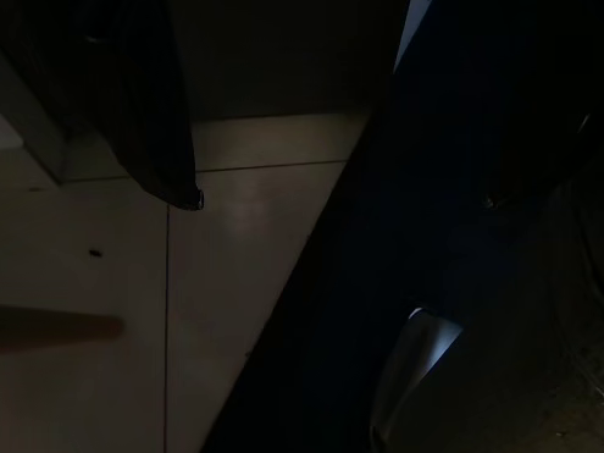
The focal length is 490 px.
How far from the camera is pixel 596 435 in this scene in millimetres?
93

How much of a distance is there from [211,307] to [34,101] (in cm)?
39.0

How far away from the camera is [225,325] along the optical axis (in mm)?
621

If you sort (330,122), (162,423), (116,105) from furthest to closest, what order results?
1. (330,122)
2. (162,423)
3. (116,105)

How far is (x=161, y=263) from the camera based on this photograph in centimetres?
65.5

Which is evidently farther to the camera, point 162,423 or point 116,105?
point 162,423

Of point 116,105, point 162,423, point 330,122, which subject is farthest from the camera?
point 330,122

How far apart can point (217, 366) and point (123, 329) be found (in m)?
0.132

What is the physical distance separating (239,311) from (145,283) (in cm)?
13.2

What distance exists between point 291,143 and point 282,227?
0.149m

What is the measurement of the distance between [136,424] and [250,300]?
20.4 cm

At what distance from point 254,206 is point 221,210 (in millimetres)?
47

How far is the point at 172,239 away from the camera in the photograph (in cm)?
67.2

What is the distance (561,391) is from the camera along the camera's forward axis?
0.098 meters

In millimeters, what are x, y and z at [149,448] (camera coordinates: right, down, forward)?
(-181, 263, 555)

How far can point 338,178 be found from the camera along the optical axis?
72.2 centimetres

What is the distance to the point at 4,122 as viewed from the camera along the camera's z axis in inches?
25.09

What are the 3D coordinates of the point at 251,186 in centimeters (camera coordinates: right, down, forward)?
(-7.3, -5.8, 71.6)

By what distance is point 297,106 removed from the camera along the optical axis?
78.7cm

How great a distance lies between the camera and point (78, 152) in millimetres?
729

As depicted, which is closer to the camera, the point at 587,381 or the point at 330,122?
the point at 587,381

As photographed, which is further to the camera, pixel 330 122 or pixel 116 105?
pixel 330 122

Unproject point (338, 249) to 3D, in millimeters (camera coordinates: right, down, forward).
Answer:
(50, 32, 665)
